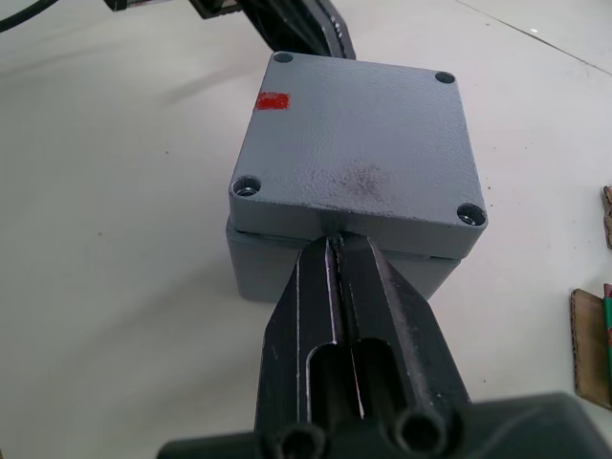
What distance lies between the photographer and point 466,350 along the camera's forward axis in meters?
0.135

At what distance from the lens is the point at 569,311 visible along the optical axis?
155 millimetres

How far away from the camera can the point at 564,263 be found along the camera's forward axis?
0.557 ft

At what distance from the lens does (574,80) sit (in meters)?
0.275

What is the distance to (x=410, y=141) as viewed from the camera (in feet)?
0.369

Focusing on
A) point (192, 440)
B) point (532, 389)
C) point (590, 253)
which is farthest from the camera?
point (590, 253)

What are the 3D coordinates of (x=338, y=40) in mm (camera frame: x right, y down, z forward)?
(13, -73, 144)

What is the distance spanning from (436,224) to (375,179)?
20mm

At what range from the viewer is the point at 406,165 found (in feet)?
0.348

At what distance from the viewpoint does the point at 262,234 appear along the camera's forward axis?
105mm

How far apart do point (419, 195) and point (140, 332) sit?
0.096 metres

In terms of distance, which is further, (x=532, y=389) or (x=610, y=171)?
(x=610, y=171)

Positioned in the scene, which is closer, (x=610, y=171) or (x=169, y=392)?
(x=169, y=392)

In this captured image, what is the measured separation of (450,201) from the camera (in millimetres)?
99

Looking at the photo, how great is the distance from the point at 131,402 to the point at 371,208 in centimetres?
8.9

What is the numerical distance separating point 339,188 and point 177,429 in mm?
83

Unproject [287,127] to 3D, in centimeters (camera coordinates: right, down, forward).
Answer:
(-0.6, -3.0, 11.1)

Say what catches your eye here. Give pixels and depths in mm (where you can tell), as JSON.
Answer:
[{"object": "box", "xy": [288, 263]}, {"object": "lid", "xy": [359, 143], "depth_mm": 110}]
